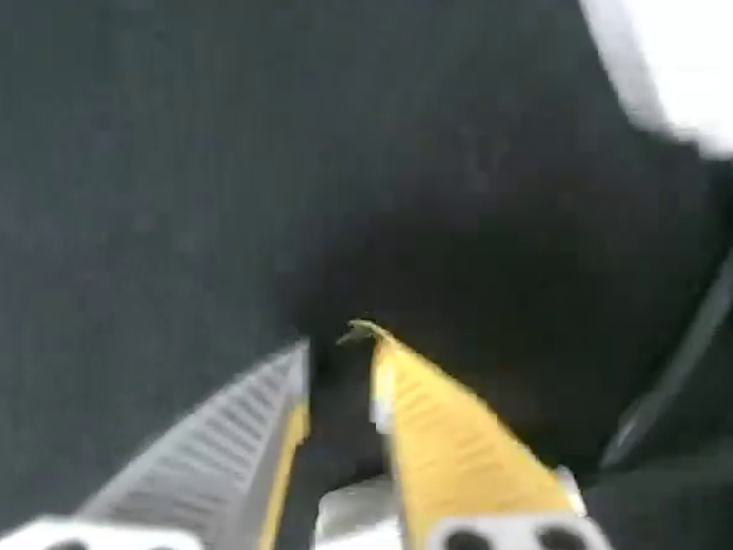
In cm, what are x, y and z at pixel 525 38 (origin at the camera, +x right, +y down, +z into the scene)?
(2.4, -3.6, 8.8)

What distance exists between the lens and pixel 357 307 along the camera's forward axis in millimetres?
109

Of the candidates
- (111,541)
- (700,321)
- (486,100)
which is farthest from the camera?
(700,321)

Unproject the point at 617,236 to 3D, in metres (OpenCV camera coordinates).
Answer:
(0.044, -0.007, 0.104)

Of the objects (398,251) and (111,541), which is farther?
(398,251)

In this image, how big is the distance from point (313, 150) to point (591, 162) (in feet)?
0.152

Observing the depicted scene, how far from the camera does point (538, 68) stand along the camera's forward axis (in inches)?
3.56

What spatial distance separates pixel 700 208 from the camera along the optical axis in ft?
0.334

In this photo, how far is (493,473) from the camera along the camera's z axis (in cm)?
9.0

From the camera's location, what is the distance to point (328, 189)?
98 mm

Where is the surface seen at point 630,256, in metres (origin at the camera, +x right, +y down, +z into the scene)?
(0.047, -0.003, 0.106)

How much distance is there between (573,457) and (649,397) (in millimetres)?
21

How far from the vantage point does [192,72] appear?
8.9cm

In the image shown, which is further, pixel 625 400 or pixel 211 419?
pixel 625 400

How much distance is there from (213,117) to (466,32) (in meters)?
0.042

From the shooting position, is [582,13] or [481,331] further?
[481,331]

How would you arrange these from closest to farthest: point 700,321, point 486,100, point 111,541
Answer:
point 111,541 → point 486,100 → point 700,321

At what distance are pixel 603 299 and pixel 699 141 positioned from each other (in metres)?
0.031

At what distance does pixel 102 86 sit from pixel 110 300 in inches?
1.56

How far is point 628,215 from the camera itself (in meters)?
0.102

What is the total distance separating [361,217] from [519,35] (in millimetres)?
38

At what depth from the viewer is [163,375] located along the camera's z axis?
0.378 ft

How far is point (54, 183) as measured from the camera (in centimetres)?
9.6
